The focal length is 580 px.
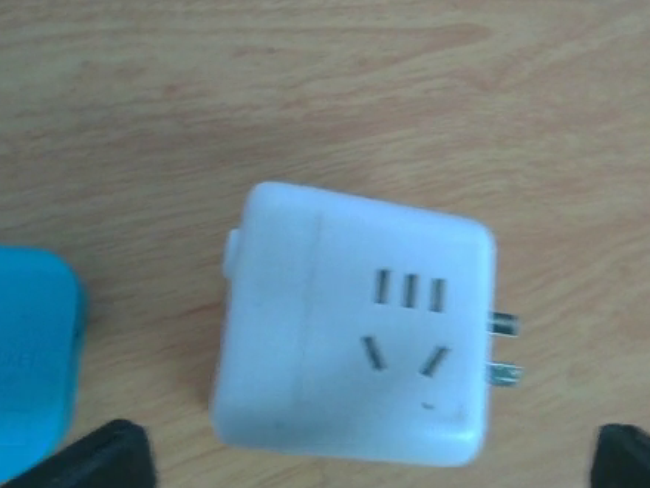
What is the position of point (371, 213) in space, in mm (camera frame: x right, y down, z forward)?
(10, -7, 127)

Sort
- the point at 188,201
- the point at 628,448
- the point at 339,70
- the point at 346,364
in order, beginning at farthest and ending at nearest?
the point at 339,70 > the point at 188,201 > the point at 346,364 > the point at 628,448

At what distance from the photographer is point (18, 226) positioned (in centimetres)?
16.6

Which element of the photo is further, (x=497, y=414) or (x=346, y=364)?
(x=497, y=414)

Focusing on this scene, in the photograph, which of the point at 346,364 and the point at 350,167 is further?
the point at 350,167

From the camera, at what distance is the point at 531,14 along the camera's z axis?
0.723ft

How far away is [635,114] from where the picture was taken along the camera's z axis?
0.724ft

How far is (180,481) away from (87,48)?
0.130m

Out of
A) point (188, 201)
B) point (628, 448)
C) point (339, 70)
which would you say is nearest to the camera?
point (628, 448)

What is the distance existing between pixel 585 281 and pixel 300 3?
13.9 cm

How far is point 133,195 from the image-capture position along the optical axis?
0.174 meters

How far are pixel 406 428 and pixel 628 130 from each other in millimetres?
165

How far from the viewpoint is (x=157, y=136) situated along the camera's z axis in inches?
7.07

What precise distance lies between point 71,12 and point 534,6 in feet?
0.544

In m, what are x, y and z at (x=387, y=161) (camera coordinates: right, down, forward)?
(0.021, -0.027, 0.193)

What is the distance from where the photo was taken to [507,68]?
0.212 meters

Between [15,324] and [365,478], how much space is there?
0.336 feet

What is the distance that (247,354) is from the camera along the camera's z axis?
0.114 metres

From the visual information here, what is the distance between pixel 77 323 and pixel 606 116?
197 millimetres

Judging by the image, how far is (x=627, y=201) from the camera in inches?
8.27

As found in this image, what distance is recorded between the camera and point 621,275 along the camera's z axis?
0.202 metres

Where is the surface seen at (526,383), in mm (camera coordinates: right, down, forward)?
(67, 46, 185)

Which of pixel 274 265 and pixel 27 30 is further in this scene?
pixel 27 30
